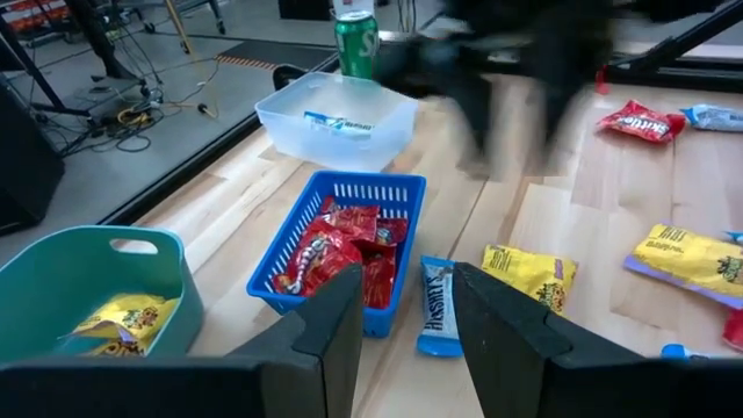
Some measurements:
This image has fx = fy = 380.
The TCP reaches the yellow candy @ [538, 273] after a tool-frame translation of 12.0 cm to the right, 9.3 cm down and 17.0 cm forward.
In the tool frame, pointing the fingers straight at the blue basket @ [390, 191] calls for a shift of 0.4 cm to the right and 4.9 cm down.
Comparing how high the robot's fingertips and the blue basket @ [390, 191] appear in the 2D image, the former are lower.
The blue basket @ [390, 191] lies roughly 25.8 cm from the fingertips.
